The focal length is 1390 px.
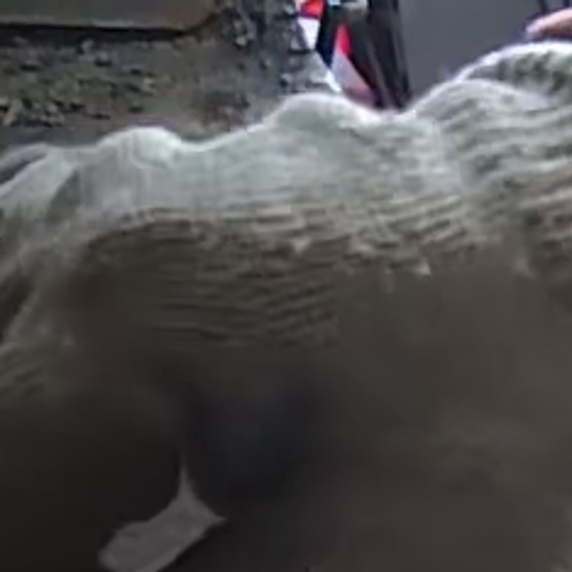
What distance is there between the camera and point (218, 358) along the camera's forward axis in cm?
18.4

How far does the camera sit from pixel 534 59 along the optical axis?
238 millimetres

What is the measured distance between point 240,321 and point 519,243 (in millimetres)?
42

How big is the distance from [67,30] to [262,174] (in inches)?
13.79

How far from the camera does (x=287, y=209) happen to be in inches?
7.56

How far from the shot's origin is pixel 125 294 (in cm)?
18.6

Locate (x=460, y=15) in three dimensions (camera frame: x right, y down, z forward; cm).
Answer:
(18.9, -29.3, 150.9)

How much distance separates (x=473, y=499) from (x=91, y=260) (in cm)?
6.0

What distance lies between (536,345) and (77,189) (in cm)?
7.1

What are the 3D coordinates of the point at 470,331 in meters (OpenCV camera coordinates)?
(0.025, 0.006, 0.193)

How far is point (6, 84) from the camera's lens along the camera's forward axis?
51.3cm

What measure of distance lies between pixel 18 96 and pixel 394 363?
1.136ft

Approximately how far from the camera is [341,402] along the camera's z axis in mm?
186

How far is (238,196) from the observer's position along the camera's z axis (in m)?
0.194

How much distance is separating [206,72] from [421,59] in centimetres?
99.2

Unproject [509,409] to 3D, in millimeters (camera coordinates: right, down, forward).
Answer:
(30, 17, 194)

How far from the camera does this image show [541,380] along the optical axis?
19.6 centimetres

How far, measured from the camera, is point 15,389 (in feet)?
0.608
